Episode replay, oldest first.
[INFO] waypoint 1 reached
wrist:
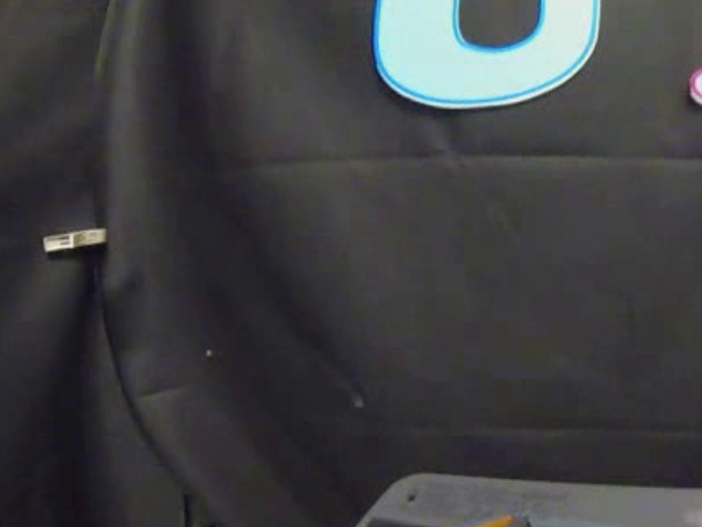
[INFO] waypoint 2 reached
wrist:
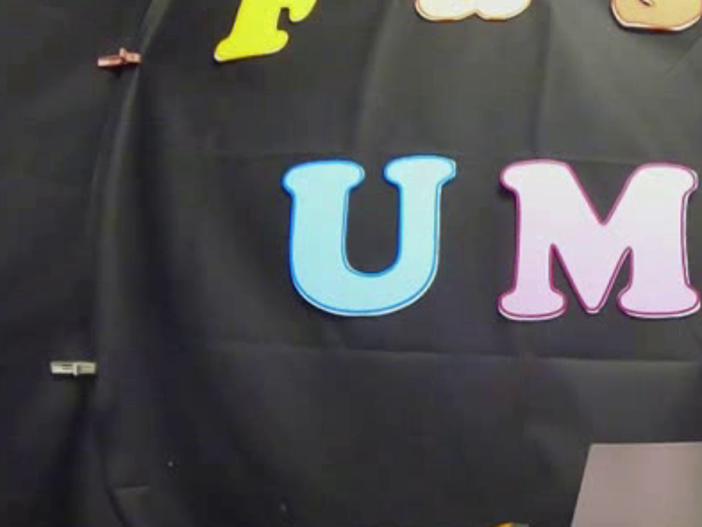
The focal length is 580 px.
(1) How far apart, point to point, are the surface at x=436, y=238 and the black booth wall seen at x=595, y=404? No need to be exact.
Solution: 423 mm
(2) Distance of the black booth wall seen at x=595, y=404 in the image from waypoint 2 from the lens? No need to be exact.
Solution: 883 mm
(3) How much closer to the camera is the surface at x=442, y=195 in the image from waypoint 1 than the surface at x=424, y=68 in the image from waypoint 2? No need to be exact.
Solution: 394 mm
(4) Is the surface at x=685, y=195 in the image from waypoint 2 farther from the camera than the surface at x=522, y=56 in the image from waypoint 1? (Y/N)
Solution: Y
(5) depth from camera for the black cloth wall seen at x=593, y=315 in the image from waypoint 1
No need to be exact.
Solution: 639 mm
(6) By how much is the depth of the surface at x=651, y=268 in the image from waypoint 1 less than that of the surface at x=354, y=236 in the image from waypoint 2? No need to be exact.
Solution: 459 mm
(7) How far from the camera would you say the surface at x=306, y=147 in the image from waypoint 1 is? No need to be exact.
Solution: 766 mm
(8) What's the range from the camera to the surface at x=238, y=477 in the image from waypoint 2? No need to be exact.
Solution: 1078 mm
